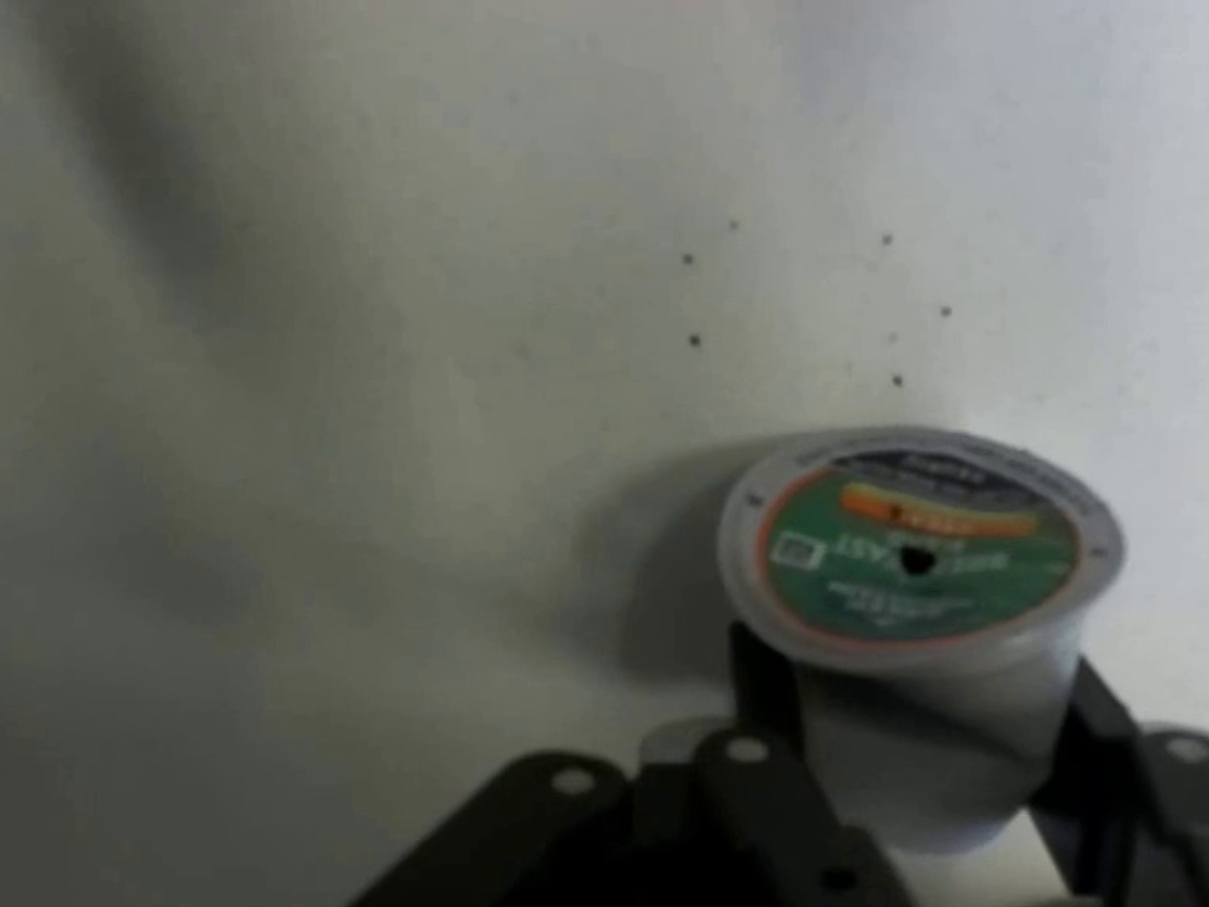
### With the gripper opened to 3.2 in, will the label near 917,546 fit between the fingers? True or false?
True.

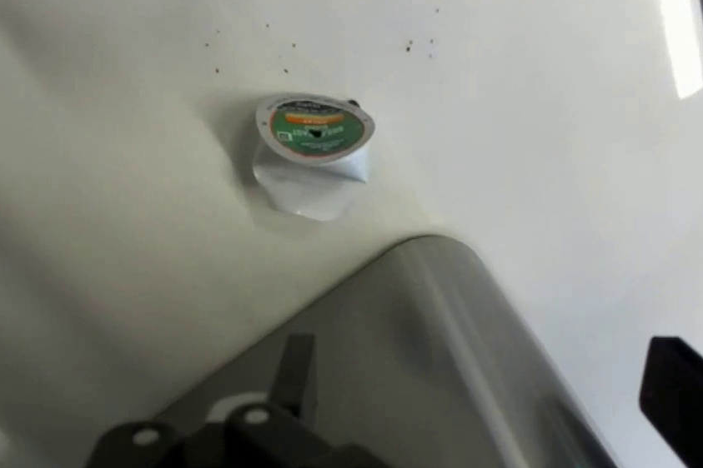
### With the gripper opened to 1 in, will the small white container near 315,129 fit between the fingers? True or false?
False.

